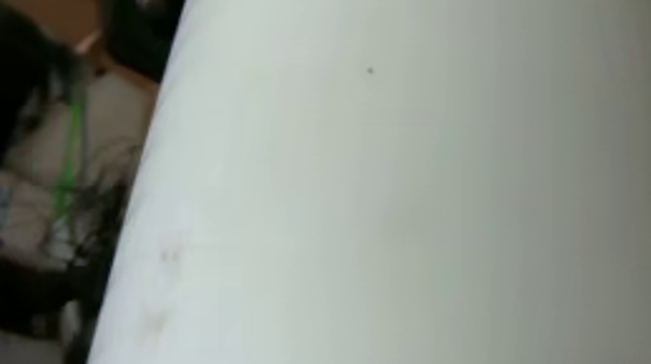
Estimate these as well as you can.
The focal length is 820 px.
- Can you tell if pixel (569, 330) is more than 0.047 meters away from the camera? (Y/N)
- Y.
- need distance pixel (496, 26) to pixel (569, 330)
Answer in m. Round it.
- 0.03 meters.
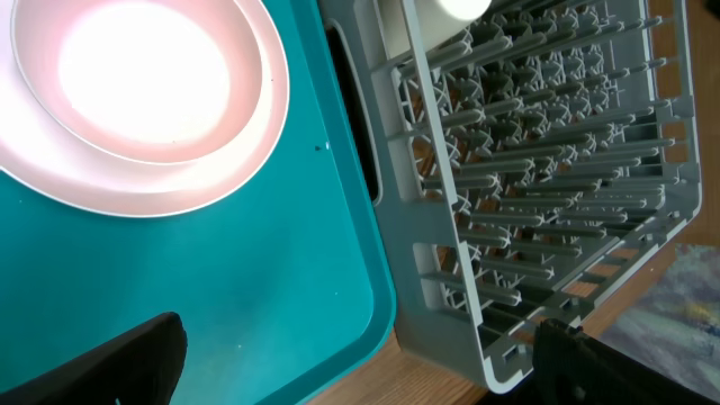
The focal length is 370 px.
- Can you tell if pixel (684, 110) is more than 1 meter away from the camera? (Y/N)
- N.
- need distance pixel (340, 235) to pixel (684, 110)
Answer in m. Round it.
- 0.53 meters.
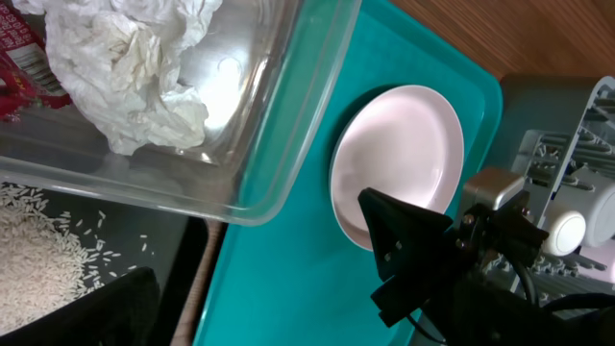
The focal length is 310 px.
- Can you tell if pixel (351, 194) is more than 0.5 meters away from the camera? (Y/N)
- N.
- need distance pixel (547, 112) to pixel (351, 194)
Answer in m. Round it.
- 0.26 meters.
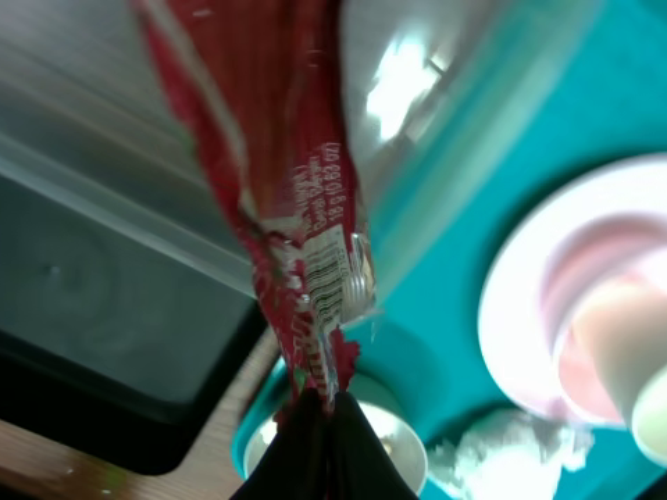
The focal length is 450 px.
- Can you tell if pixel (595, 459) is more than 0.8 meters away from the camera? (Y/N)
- N.
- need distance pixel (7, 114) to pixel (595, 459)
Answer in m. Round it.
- 0.47 meters.
